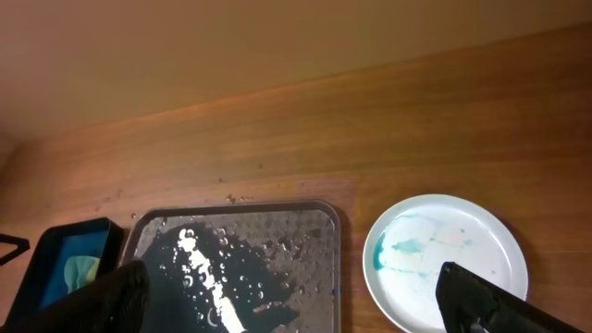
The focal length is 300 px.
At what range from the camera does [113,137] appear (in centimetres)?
76.9

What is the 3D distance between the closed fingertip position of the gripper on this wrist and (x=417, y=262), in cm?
36.6

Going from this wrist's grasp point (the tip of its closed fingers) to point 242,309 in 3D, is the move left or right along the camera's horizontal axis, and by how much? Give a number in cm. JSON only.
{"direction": "left", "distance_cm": 7.6}

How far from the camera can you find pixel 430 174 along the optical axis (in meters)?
0.465

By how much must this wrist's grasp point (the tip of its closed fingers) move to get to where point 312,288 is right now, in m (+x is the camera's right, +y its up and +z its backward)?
(0.027, -0.143, -0.338)

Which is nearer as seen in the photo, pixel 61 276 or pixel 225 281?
pixel 225 281

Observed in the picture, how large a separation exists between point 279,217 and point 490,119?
37.8 centimetres

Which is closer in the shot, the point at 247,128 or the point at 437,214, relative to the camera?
the point at 437,214

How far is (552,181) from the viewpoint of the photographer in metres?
0.407

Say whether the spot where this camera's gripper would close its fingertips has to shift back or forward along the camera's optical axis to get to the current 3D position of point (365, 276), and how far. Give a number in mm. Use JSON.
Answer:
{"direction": "forward", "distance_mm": 307}

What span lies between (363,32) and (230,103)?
32.5 centimetres

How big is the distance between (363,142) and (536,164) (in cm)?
24.9

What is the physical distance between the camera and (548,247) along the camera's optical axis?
0.371m

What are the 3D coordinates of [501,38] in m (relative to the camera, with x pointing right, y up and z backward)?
(0.384, 0.234, -0.547)

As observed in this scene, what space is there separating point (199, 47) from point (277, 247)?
408 mm

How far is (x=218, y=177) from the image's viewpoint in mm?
595

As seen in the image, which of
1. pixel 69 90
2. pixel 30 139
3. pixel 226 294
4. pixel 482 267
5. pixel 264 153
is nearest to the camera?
pixel 482 267

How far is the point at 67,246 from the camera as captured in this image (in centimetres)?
62.4

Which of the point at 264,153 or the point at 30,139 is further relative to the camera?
the point at 30,139

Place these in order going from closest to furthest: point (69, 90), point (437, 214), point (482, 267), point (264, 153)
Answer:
1. point (482, 267)
2. point (437, 214)
3. point (264, 153)
4. point (69, 90)

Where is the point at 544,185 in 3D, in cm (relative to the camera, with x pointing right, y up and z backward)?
(34.5, -2.8, -40.8)

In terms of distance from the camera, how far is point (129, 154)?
71.6 centimetres

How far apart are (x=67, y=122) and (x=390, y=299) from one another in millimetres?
898

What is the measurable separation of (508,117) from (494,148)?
2.47 inches

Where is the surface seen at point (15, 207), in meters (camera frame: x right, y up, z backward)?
(-0.703, -0.107, -0.751)

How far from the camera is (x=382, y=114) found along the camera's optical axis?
54.9cm

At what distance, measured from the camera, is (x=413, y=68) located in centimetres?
58.1
